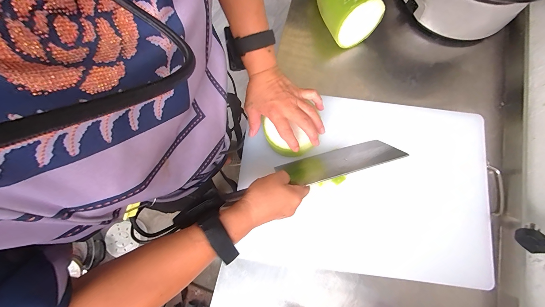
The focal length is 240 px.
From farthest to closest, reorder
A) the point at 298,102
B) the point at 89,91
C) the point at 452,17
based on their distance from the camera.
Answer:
the point at 452,17 > the point at 298,102 > the point at 89,91

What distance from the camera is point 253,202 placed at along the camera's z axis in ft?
1.005

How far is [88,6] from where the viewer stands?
0.154 metres

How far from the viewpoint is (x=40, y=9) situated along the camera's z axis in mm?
134

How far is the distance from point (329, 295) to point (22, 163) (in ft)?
1.555

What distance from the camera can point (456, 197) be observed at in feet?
1.489

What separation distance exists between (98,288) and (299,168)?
1.039ft

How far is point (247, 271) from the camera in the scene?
433 mm

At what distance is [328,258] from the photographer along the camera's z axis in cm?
43.2

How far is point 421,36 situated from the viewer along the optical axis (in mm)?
550

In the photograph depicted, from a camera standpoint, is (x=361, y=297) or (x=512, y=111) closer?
(x=361, y=297)

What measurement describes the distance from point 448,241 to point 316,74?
419 millimetres

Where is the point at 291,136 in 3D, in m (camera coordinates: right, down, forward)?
(0.031, -0.028, 0.386)

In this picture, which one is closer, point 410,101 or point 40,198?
point 40,198

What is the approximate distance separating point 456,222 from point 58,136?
0.583 m

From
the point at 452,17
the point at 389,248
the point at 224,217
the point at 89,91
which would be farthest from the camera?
the point at 452,17

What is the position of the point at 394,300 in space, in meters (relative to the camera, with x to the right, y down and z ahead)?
(0.221, 0.266, 0.430)

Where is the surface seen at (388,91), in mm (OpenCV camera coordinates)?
(247, -131, 505)

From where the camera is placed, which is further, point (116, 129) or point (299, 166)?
point (299, 166)

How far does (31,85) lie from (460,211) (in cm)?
60.2

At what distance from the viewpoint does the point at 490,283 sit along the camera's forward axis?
428 millimetres

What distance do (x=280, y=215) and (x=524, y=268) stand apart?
0.494 m

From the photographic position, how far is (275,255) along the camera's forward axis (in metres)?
0.423
